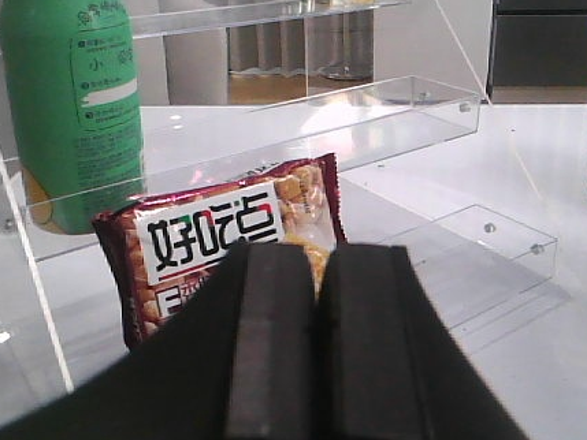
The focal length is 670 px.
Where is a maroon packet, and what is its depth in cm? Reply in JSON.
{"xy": [164, 241], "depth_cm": 33.4}
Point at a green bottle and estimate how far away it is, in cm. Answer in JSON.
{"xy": [64, 22], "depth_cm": 32.9}
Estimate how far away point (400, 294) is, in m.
0.098
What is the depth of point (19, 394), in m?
0.395
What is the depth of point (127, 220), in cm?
32.8
